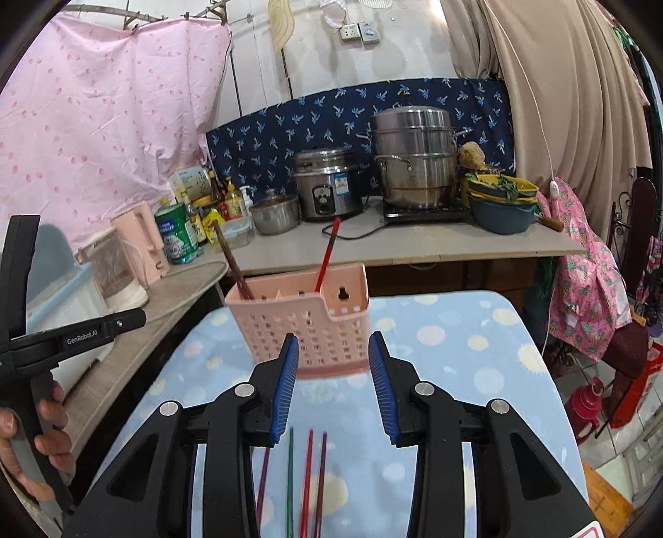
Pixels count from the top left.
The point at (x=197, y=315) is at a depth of 59.8 centimeters.
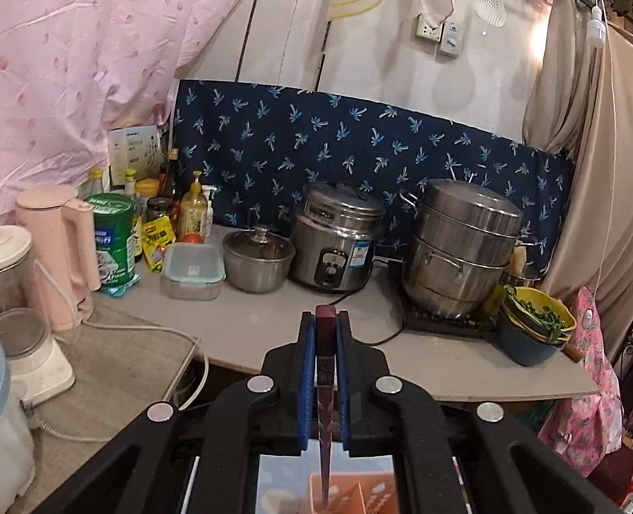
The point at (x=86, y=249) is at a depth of 44.1 centimeters.
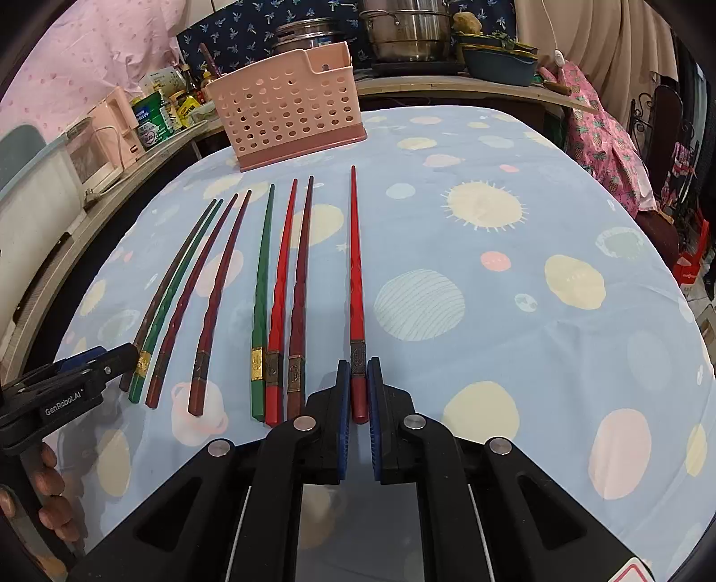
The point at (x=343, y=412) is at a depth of 8.0 centimeters.
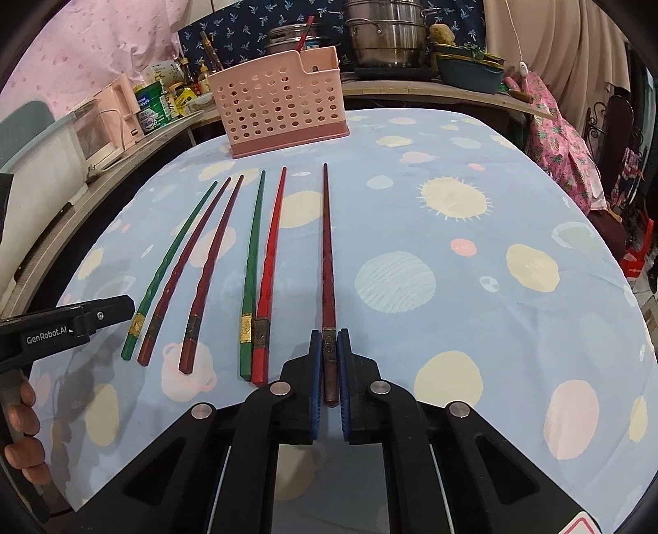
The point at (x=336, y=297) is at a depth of 15.1 centimeters.
